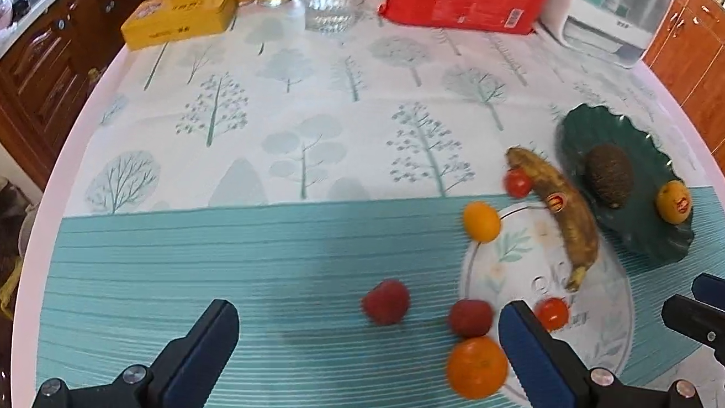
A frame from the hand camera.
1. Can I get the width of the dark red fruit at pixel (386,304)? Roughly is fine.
Approx. 33 millimetres
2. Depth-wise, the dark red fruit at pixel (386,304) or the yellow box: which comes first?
The dark red fruit
